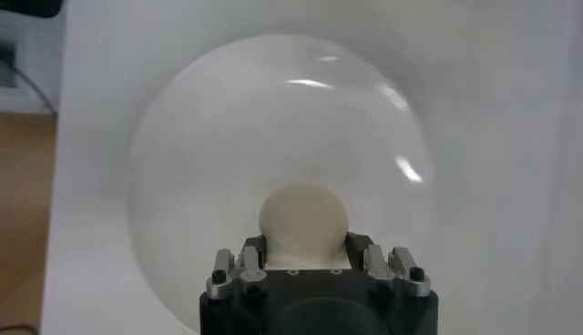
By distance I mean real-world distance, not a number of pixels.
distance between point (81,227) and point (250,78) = 211 mm.
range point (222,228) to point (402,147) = 208 mm.
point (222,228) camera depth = 301 mm.
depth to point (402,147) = 325 mm.
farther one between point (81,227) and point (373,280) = Point (81,227).
